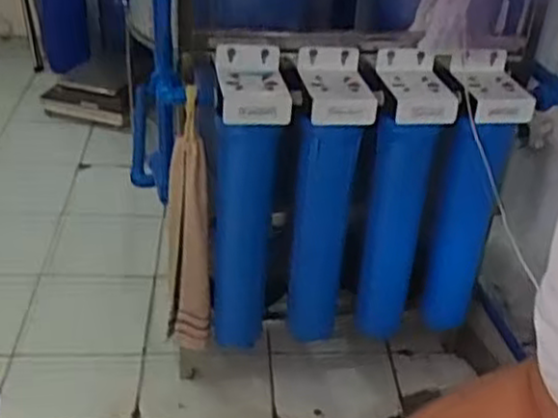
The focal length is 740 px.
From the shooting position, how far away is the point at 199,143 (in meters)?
1.352

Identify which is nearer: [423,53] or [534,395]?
[534,395]

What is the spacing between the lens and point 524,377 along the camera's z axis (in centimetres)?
40.9

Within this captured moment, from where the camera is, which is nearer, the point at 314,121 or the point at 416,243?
the point at 314,121

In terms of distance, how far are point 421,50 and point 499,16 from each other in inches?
6.24

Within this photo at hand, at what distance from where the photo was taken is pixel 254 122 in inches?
50.28

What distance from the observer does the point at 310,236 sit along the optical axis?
160.4 centimetres

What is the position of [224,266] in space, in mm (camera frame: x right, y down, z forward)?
(-120, 126, 1638)

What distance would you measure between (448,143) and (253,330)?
670 mm

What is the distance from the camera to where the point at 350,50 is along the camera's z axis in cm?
138.6

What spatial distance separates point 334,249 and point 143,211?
0.950 meters

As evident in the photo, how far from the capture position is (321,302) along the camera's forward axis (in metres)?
1.757

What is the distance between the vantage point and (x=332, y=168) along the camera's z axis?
1420mm

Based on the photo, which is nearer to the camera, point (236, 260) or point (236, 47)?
point (236, 47)

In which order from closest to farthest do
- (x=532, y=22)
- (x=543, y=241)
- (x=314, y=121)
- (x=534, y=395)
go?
(x=534, y=395) < (x=314, y=121) < (x=532, y=22) < (x=543, y=241)

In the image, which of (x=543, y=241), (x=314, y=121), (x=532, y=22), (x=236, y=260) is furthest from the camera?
(x=543, y=241)

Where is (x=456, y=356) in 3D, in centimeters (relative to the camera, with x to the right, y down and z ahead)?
(45.9, 38.3, 188.9)

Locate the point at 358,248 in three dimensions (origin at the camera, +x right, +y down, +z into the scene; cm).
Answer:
(17.8, 9.0, 165.5)

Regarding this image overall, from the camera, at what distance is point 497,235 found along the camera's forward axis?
1771 mm

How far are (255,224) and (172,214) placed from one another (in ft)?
0.628

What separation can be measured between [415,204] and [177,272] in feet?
1.680

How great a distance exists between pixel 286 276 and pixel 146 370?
1.360 ft

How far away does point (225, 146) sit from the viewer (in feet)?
4.476
